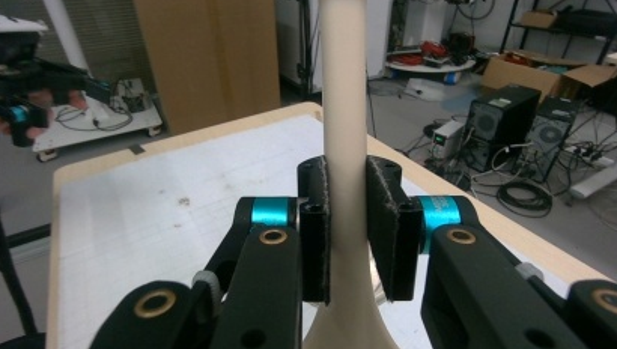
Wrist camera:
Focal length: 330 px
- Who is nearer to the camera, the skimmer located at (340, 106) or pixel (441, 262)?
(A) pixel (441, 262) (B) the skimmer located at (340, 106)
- A
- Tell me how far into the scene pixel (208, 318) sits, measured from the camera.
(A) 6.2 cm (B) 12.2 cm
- A
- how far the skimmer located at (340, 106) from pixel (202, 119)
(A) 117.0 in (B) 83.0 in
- B
